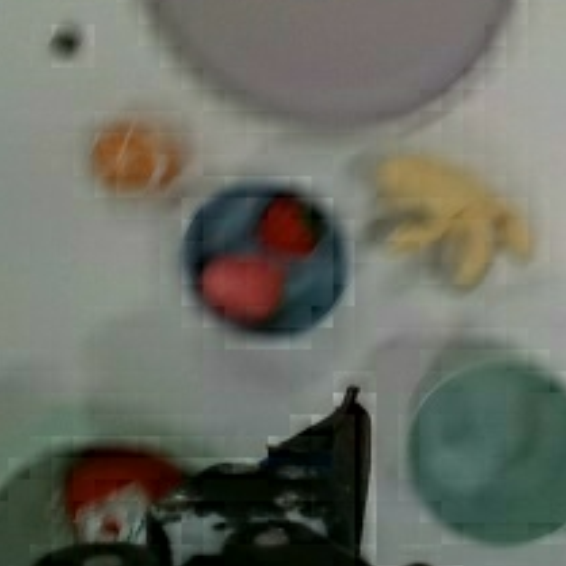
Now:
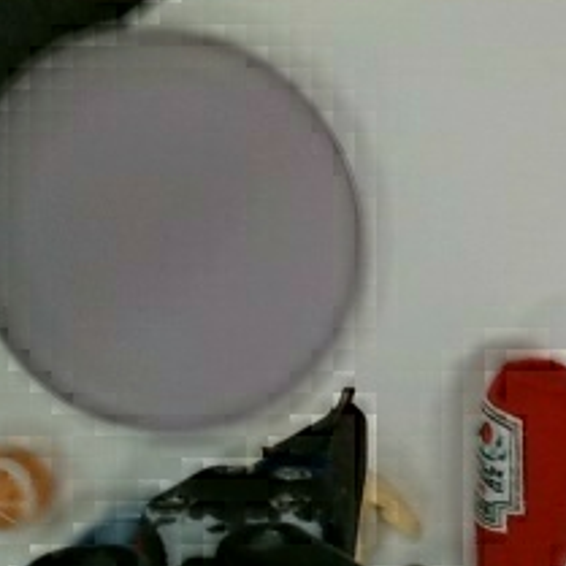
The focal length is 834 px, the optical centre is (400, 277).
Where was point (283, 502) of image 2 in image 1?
on the gripper
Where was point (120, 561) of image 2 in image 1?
on the gripper
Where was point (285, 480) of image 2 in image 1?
on the gripper
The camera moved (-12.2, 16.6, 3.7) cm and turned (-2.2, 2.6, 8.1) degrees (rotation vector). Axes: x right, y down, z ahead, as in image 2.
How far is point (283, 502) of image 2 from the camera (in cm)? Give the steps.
In image 1: it moves with the camera, so can't triangulate
Depth by eye ≈ 11.6 cm
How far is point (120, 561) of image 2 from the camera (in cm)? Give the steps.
In image 1: it moves with the camera, so can't triangulate
Depth by eye ≈ 9.6 cm
